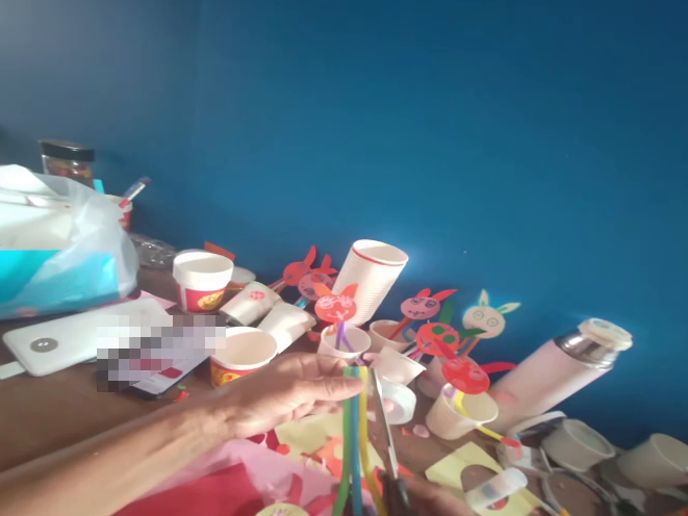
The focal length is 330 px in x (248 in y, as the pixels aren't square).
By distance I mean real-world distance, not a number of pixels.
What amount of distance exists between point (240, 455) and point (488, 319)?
34.8 cm

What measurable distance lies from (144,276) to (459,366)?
52.6 cm

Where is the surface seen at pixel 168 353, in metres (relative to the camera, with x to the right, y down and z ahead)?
(-0.203, 0.148, 0.369)

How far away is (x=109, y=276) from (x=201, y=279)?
112 millimetres

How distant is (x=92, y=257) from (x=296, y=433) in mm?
369

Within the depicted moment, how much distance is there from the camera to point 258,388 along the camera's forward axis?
0.692ft

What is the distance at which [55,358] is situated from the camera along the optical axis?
0.333 metres

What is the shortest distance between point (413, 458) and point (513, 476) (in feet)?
0.358

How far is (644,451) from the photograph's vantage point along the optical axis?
37.8cm

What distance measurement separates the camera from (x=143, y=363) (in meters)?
0.351

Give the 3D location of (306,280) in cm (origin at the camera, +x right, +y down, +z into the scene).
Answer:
(-5.5, 4.6, 48.5)

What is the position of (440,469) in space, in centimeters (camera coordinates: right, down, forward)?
(10.9, 31.6, 32.6)

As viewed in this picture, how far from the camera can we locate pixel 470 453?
1.166 feet

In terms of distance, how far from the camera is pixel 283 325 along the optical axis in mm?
431

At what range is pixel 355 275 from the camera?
0.409 meters

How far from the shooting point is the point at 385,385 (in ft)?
0.819

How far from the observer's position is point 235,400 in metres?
0.205

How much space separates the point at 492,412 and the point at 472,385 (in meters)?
0.077
